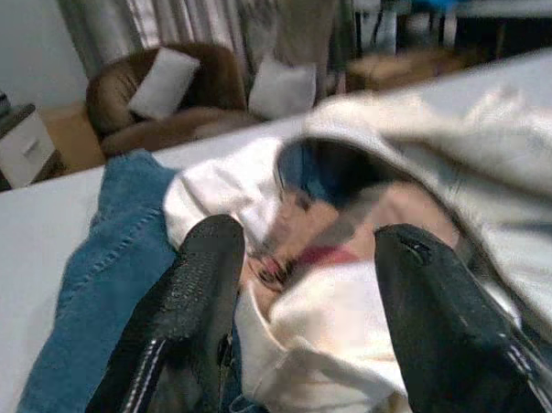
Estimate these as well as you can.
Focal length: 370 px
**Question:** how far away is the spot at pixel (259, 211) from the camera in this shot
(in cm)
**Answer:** Approximately 25.6 centimetres.

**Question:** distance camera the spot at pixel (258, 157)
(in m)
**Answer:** It's roughly 0.315 metres from the lens.

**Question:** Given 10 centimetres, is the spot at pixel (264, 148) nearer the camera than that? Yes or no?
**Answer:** no

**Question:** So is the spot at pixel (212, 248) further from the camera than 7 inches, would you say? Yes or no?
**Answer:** no

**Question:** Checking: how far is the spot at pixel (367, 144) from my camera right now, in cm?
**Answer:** I'd estimate 22.5 centimetres.

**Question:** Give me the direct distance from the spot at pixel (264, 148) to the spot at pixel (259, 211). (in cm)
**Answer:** I get 8.8 centimetres.

